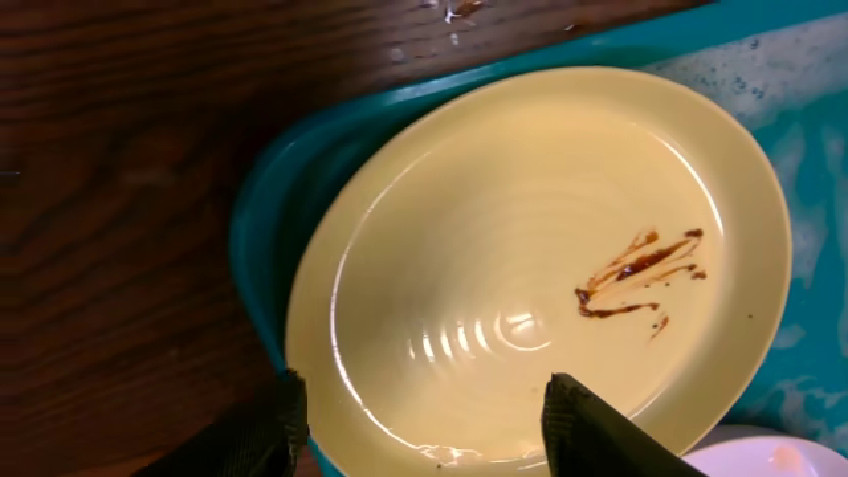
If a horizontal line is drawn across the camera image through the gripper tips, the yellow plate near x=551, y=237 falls above it.
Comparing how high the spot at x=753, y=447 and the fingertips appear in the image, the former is lower.
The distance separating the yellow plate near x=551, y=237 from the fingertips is 9.5 centimeters.
